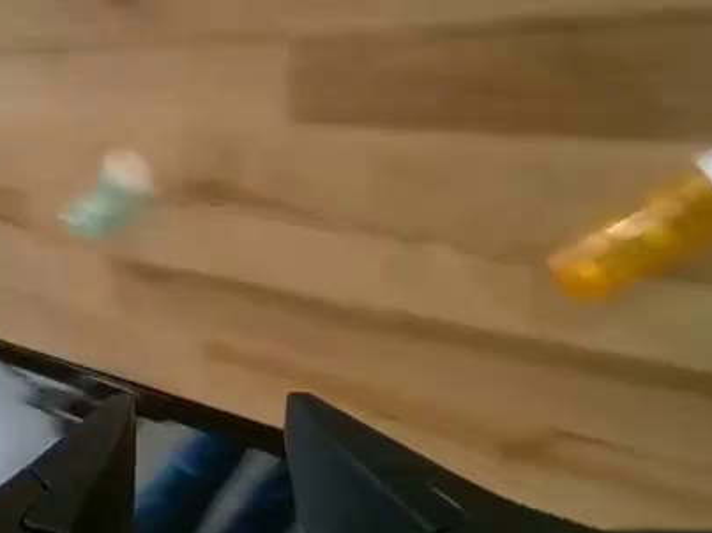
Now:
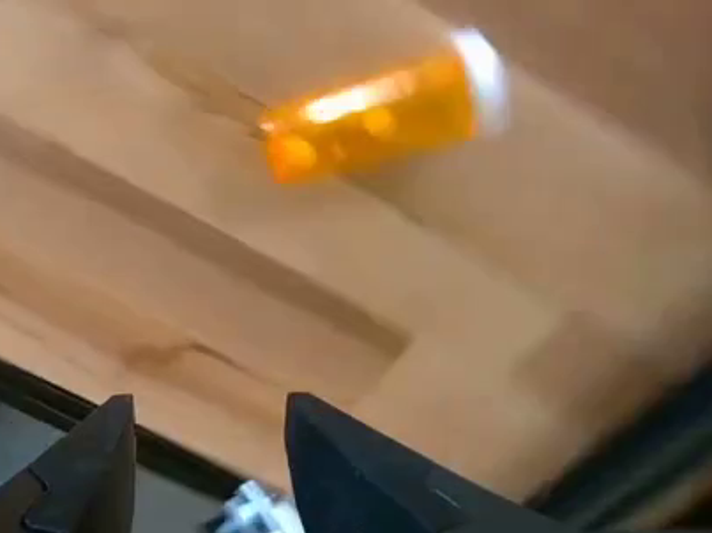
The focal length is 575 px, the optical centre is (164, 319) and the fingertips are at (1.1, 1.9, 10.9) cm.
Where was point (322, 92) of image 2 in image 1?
[595, 228]
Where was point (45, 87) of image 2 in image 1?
[388, 283]
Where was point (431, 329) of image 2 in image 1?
out of view
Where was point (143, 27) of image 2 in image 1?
[445, 230]
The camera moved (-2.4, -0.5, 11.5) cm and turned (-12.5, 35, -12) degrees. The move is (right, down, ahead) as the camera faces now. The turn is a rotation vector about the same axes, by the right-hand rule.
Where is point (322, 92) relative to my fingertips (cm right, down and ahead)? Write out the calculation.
Match in image 1: (595, 228)
Lens distortion: small
With the camera's turn undone = (595, 228) rotated by (12.5, -35, 12) degrees = (210, 169)
Shift in x = 210 - 322 = -112 px
Pixels from centre = 210 - 164 = 46 px
Depth = (focal length * move right - pixels from centre * move ahead) / shift = (575 * (-2.4) - 46 * 11.5) / (-112) = (-1380 - 529) / (-112) = -1909 / (-112) = 17.0 cm
Right of the camera = (x - centre x) * depth / focal length = (322 - 164) * 17.0 / 575 = 4.7 cm
Down from the camera = (y - centre y) * depth / focal length = (92 - 319) * 17.0 / 575 = -6.7 cm
From the fingertips = (right, down, depth) - fingertips = (4.7, -6.7, 17.0) - (1.1, 1.9, 10.9) = (3.6, -8.6, 6.1) cm
Is that point where the fingertips would close? no
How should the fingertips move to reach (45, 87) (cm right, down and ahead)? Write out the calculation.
Match in image 1: (388, 283)
Lens distortion: small
With the camera's turn undone = (388, 283) rotated by (12.5, -35, 12) degrees = (42, 165)
Shift in y = 165 - 87 = 78 px
Pixels from centre = 165 - 319 = -154 px
Depth = (focal length * move down - pixels from centre * move ahead) / shift = (575 * (-0.5) - (-154) * 11.5) / 78 = (-287.5 - (-1771)) / 78 = 1483.5 / 78 = 19.0 cm
Right of the camera = (x - centre x) * depth / focal length = (45 - 164) * 19.0 / 575 = -3.9 cm
Down from the camera = (y - centre y) * depth / focal length = (87 - 319) * 19.0 / 575 = -7.7 cm
From the fingertips = (right, down, depth) - fingertips = (-3.9, -7.7, 19.0) - (1.1, 1.9, 10.9) = (-5.0, -9.6, 8.1) cm
Is that point where the fingertips would close? no
